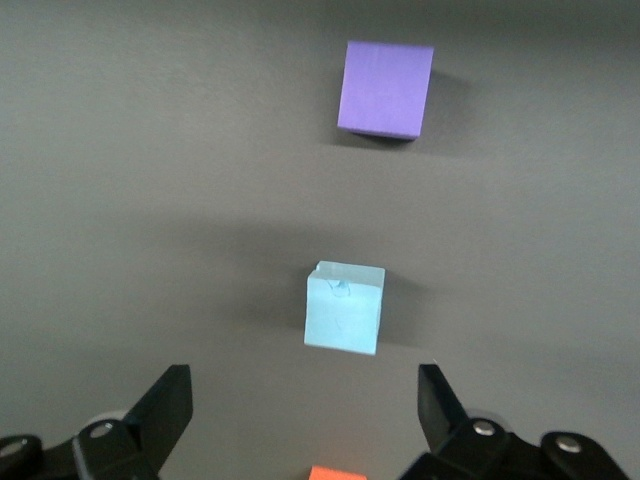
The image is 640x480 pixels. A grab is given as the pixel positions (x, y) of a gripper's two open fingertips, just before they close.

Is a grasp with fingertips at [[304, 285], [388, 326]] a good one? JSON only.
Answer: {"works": true}

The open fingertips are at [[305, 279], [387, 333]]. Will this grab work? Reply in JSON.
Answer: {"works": true}

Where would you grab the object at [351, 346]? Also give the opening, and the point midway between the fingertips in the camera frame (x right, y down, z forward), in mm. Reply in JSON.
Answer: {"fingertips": [[302, 296], [393, 309]], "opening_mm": 82, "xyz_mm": [22, 55, 347]}

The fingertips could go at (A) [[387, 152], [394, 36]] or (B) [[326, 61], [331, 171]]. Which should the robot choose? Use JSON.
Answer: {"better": "A", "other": "slips"}

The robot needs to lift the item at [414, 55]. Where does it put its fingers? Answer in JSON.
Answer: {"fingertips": [[333, 90], [438, 101]]}

